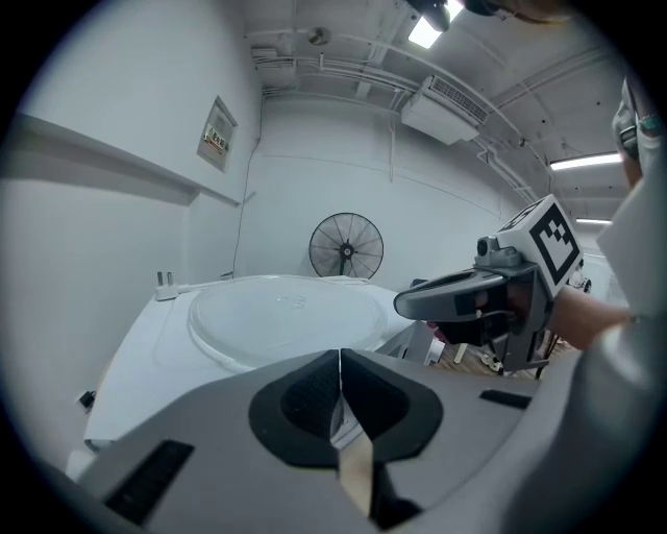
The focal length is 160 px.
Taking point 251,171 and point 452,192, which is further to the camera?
point 452,192

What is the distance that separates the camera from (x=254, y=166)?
5.154 ft

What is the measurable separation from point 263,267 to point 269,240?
335 mm

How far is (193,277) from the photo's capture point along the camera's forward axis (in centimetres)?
105.0

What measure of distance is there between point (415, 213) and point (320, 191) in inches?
50.94

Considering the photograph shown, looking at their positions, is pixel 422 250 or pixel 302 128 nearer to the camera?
pixel 302 128

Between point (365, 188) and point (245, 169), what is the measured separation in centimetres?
145.1

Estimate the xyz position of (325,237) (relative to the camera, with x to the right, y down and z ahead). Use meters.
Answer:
(-0.112, -0.333, 1.621)

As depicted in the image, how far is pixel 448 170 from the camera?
6.166 feet

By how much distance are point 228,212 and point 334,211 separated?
1180 mm

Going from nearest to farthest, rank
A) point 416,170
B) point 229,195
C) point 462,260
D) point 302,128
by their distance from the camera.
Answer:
1. point 229,195
2. point 302,128
3. point 416,170
4. point 462,260

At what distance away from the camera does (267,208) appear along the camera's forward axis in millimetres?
1686

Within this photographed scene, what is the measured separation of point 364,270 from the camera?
172.6 centimetres

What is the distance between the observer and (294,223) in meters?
1.765

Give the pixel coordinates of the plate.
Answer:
(282, 313)

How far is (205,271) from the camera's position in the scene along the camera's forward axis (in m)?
1.185

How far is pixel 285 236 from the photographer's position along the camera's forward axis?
177.1 centimetres

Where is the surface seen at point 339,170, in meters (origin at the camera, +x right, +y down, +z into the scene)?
(0.035, -1.201, 1.727)
